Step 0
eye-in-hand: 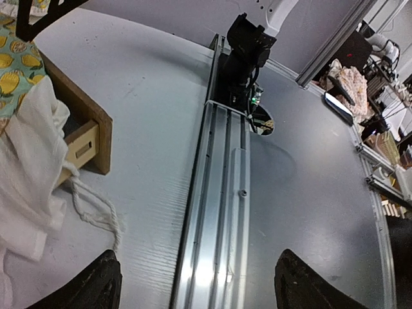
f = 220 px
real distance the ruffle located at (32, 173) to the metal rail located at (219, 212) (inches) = 9.3
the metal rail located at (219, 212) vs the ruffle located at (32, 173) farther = metal rail
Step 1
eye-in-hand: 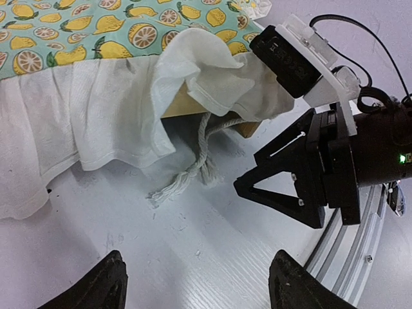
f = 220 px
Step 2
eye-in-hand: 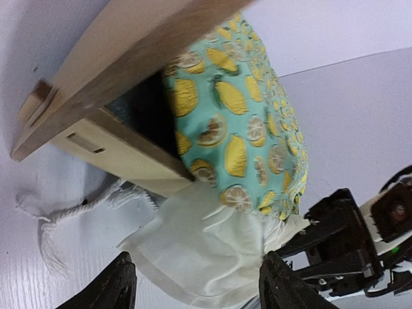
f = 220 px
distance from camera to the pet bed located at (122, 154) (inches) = 4.7
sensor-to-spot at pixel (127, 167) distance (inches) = 5.2
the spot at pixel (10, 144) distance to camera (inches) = 4.9
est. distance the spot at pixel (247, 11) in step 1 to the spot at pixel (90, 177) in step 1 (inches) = 23.0
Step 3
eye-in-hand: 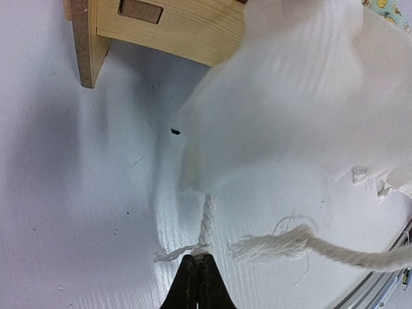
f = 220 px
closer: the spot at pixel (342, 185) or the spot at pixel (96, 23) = spot at pixel (96, 23)
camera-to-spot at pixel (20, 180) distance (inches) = 4.4
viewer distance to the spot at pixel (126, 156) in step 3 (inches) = 5.7
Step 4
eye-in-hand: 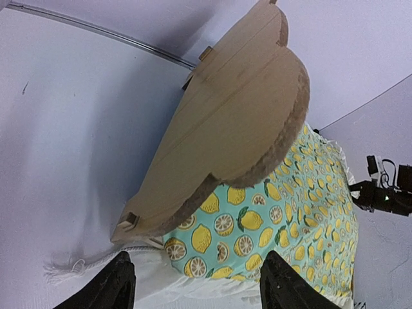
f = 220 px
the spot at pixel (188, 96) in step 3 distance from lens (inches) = 6.9
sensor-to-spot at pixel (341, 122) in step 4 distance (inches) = 31.6
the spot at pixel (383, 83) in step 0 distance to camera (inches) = 73.4
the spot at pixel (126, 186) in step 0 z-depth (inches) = 10.9
